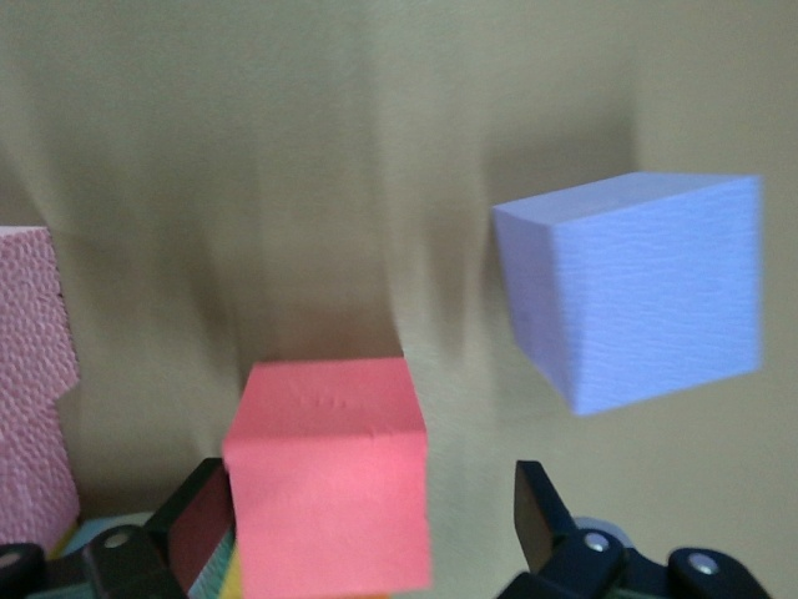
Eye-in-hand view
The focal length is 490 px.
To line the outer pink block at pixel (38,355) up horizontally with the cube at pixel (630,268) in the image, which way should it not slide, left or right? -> Left.
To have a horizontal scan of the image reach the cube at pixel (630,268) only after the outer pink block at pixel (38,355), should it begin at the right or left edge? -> Left.
